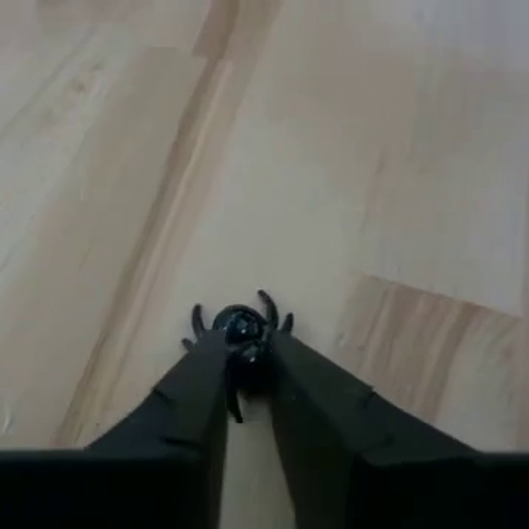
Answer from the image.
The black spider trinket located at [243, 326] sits 0.4 inches from the gripper's fingertips.
